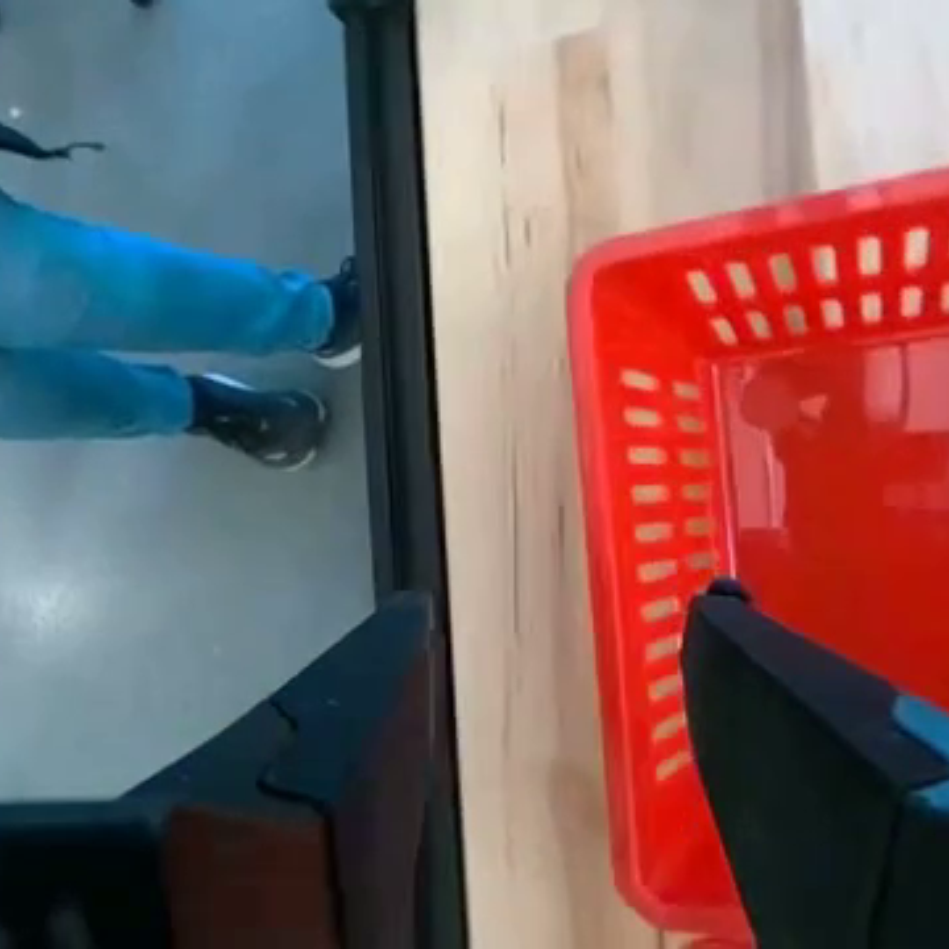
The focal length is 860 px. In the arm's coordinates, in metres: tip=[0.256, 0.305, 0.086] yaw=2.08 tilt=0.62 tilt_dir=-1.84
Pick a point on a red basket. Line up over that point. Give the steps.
Red basket: pixel (945, 378)
Spot straight below the gripper: (650, 600)
Gap right in the image ≈ 0.046 m
Gap up in the image ≈ 0.043 m
Image right, in the arm's axes = (cos(yaw), sin(yaw)) = (cos(2.08), sin(2.08)) = (-0.487, 0.873)
Image up, in the arm's axes = (-sin(yaw), cos(yaw)) = (-0.873, -0.487)
Move = gap right * image right + gap up * image up = 0.046 * (-0.487, 0.873) + 0.043 * (-0.873, -0.487) = (-0.060, 0.019) m
Goal = tip + move = (0.256, 0.305) + (-0.060, 0.019) = (0.196, 0.324) m
Distance to move = sqrt((-0.060)^2 + 0.019^2) = 0.063 m
Lined up before the move (within 0.02 m)? 0.063 >= 0.02, so no
